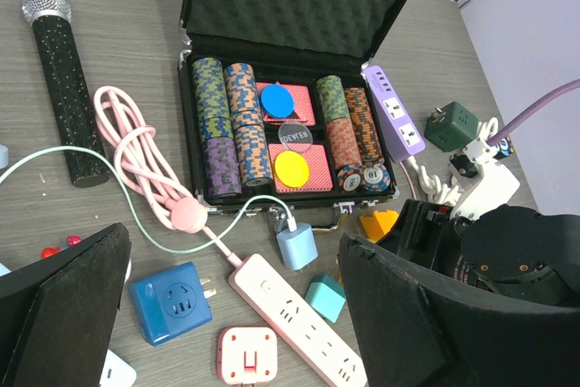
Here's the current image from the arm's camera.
To line the gripper up with the pink adapter seen at (247,343), it needs to move 0.010 m to the right.
With the gripper as reference, the blue cube socket seen at (169,300) sits to the left.
Lining my fingers up with the pink power strip seen at (259,284) takes a sideways move of 0.024 m to the right.
Looking down the gripper's axis, the fingertips are behind the pink power strip seen at (259,284) by 0.091 m.
